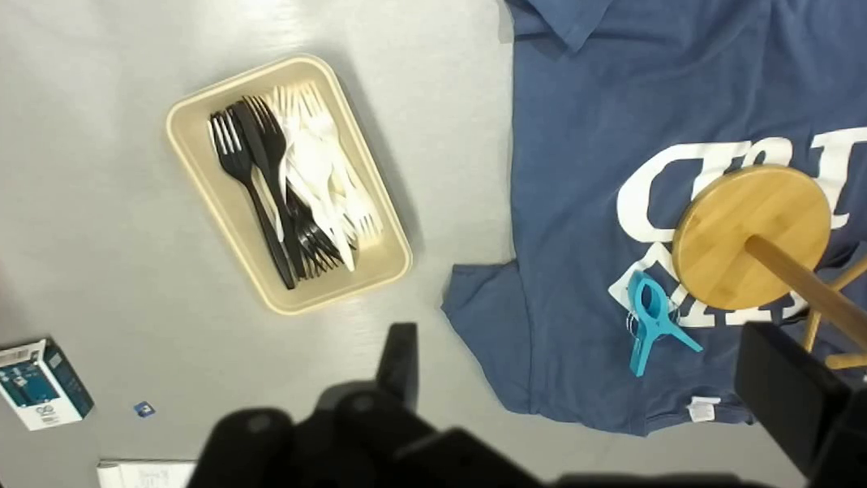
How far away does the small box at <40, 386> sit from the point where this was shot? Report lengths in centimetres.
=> Depth: 64.2 centimetres.
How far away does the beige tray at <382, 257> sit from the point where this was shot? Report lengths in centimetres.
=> Depth: 60.2 centimetres.
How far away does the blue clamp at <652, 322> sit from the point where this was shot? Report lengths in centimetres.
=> Depth: 66.8 centimetres.
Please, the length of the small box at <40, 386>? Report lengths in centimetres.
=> Somewhere around 10.3 centimetres.
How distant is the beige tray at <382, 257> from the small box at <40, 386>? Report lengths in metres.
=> Straight line: 0.401 metres.
